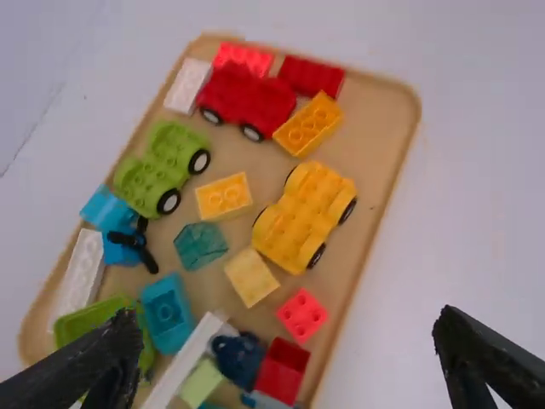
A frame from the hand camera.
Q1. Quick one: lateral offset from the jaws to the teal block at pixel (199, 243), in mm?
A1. Maybe 71 mm left.

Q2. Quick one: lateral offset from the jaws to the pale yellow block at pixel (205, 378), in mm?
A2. Maybe 56 mm left.

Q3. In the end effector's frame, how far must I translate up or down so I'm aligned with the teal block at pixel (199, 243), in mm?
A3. In the gripper's own frame, the vertical correction needed to align with the teal block at pixel (199, 243) is 84 mm down.

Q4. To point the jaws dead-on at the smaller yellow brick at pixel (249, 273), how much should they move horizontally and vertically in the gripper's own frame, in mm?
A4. The gripper should go 27 mm left and 103 mm down.

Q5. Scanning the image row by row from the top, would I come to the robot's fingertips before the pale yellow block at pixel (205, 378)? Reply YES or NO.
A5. YES.

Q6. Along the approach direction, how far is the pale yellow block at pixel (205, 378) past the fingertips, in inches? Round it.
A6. The pale yellow block at pixel (205, 378): 4 in.

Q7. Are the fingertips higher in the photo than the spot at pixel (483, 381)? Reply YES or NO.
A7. YES.

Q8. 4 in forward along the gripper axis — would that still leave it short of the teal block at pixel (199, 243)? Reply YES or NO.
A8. YES.

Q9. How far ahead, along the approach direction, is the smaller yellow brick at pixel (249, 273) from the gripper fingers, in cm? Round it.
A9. 16 cm ahead.

